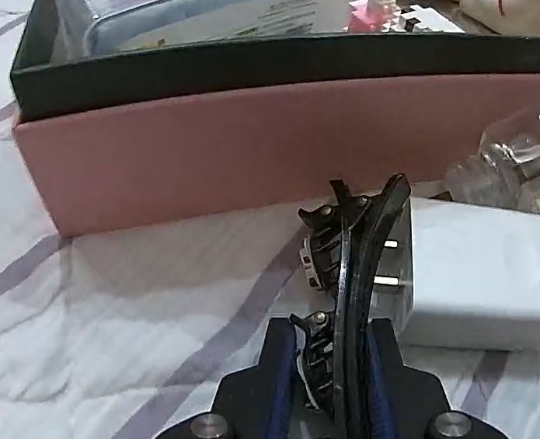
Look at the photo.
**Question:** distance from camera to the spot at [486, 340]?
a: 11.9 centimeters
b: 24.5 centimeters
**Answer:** a

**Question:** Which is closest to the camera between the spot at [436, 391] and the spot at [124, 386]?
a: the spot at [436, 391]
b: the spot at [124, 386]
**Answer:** a

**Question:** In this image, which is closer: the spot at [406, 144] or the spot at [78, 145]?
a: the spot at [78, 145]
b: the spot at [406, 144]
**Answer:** a

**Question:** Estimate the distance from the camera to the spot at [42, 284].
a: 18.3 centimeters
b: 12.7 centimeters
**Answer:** b

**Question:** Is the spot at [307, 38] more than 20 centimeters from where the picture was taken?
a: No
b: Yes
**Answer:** a

